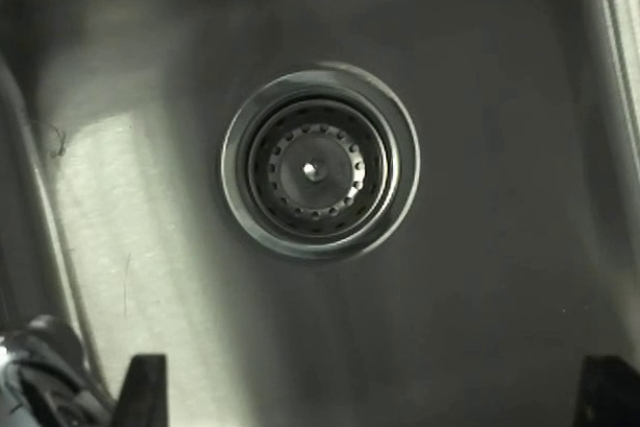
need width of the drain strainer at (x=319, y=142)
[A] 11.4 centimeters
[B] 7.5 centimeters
A
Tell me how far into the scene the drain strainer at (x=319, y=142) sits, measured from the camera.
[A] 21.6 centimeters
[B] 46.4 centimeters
B
